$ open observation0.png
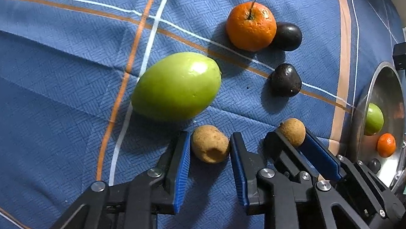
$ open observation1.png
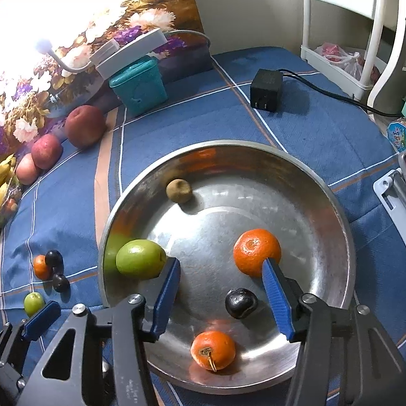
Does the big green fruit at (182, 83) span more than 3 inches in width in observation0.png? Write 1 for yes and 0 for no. 0
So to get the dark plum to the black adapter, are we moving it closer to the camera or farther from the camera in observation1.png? Farther
